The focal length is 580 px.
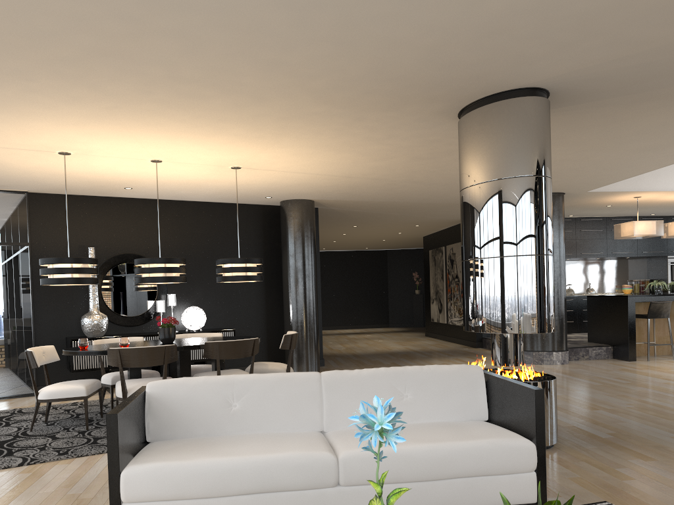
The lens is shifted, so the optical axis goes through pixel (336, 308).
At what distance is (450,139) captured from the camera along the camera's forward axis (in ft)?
18.9

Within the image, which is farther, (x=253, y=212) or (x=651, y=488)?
(x=253, y=212)

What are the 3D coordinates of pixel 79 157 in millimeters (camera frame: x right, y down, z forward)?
(-2655, -1558, 6003)

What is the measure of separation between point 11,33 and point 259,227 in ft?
20.5

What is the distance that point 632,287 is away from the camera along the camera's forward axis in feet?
44.2

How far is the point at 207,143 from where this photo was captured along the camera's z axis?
18.4 feet

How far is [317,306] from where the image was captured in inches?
366

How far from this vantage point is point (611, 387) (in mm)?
7037

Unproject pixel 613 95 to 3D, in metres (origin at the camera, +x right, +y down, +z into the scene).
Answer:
(2.17, -1.68, 4.57)

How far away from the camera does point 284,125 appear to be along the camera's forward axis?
5.10m

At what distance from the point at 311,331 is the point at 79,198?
12.6ft

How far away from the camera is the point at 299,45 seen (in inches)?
137

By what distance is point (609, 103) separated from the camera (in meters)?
4.78

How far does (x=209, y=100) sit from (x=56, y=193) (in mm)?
4566

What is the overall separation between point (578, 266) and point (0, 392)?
11609 mm

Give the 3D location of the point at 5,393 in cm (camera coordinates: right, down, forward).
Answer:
(-436, 113, 765)

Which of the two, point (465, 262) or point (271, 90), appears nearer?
point (271, 90)

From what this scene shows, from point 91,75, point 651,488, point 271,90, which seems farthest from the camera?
point 271,90

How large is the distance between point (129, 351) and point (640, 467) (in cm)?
429

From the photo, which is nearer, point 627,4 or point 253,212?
point 627,4

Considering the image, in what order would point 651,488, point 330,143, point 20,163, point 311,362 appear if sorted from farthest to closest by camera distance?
point 311,362, point 20,163, point 330,143, point 651,488

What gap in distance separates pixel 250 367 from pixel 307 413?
2.99 m

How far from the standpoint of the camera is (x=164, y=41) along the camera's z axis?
3.37 m
